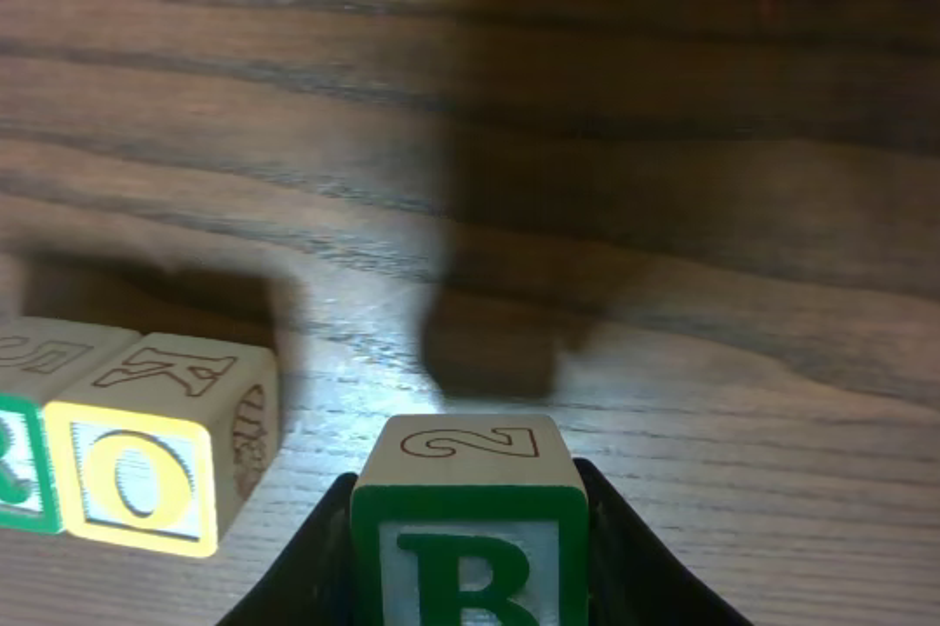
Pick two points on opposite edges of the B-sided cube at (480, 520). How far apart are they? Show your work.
Physical size ≈ 3.2 cm
Opposite edges: (352, 520), (585, 520)
Size in the image = 585 - 352 = 233 px
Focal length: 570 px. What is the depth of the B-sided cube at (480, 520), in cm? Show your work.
Depth = focal length × physical size / size in the image = 570 × 3.2 / 233 = 7.8 cm
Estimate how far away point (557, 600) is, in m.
0.077
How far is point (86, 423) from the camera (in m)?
0.095
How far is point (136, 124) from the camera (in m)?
0.107
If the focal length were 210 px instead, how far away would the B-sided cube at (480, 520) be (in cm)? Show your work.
Depth = focal length × physical size / size in the image = 210 × 3.2 / 233 = 2.9 cm
